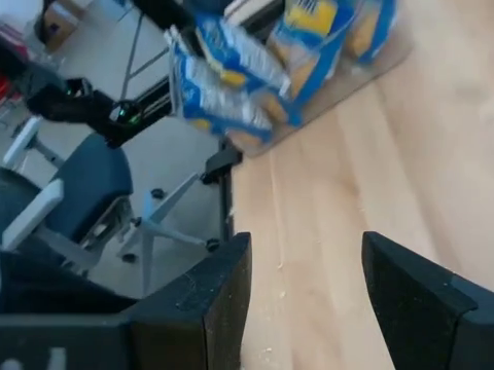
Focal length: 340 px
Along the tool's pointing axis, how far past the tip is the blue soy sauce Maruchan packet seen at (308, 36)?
approximately 29.1 cm

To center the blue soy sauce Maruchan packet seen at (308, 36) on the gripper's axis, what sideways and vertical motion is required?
2.0 cm to the right, 8.1 cm up

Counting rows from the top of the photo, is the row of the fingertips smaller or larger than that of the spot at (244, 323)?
smaller

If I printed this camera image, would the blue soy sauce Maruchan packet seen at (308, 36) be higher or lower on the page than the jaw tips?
higher

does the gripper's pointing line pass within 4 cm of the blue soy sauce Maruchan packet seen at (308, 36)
no

